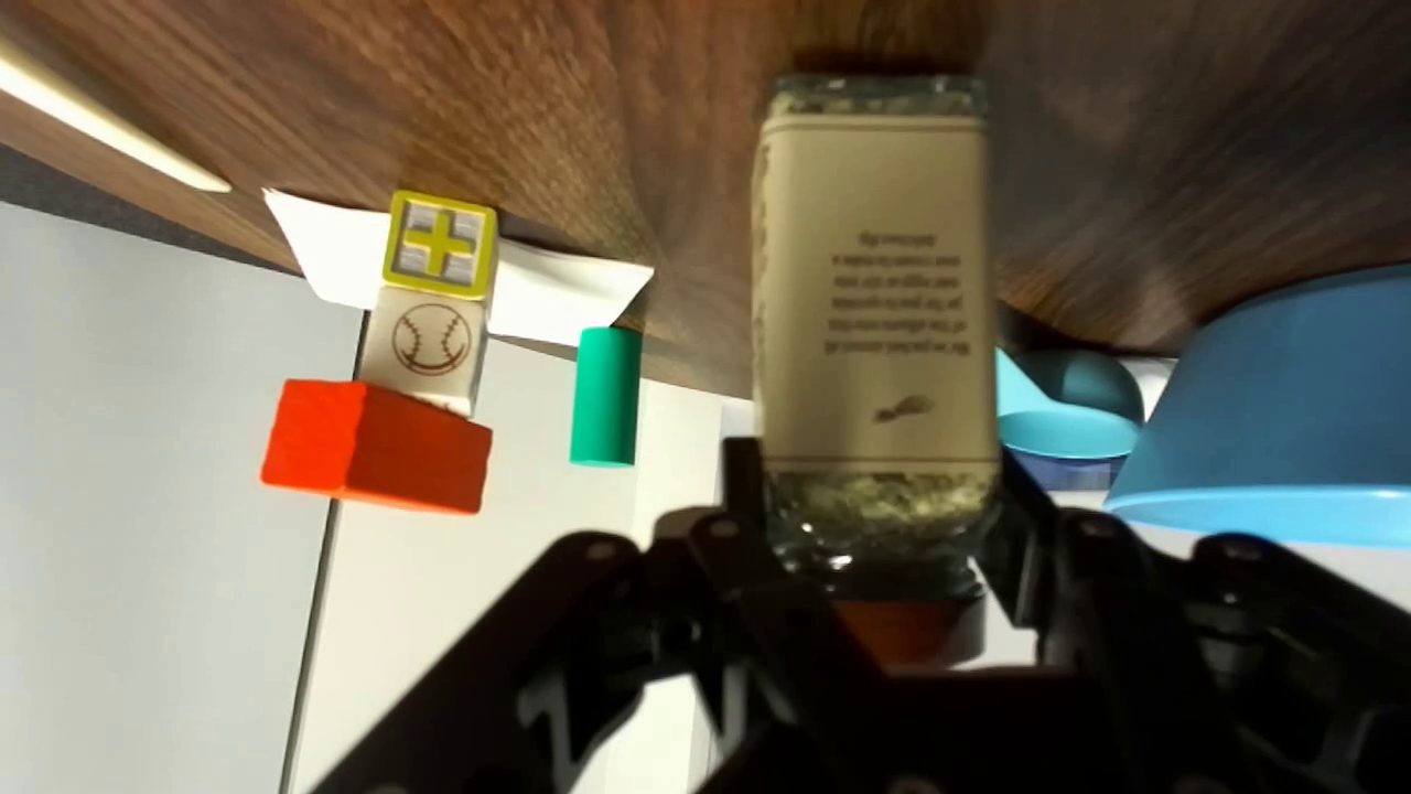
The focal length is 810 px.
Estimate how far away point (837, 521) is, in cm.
14.4
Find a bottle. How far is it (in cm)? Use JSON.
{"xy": [874, 288], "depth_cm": 14.7}
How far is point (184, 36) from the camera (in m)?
0.169
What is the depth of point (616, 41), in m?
0.155
